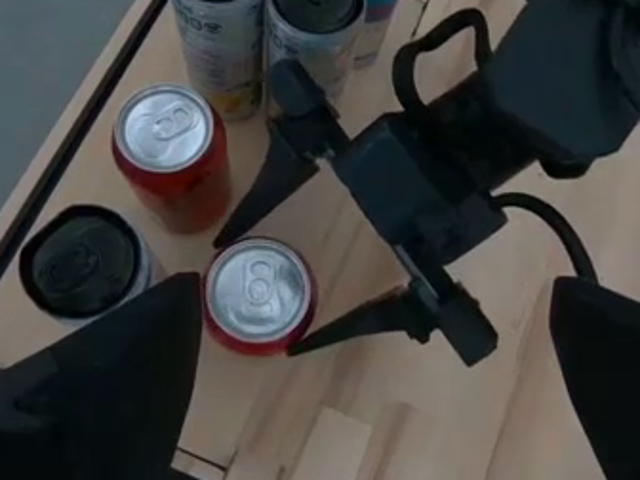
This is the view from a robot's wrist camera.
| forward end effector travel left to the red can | 7.6 inches |
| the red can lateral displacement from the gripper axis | left 2.1 inches |
